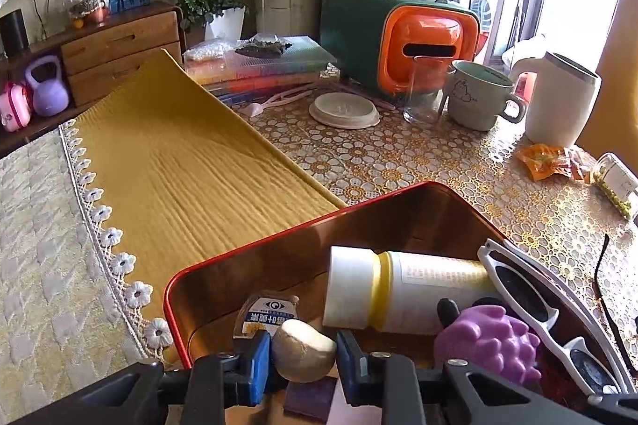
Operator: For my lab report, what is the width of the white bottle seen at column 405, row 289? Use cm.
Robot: About 4.2 cm
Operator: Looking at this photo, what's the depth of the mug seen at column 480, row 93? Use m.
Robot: About 0.351 m
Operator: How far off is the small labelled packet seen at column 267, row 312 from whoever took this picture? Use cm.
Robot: About 18.6 cm
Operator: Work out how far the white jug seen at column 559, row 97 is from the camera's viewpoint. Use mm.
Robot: About 323 mm
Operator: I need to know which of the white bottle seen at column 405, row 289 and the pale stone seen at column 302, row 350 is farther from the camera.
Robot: The white bottle
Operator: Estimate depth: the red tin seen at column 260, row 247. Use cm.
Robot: About 17.3 cm
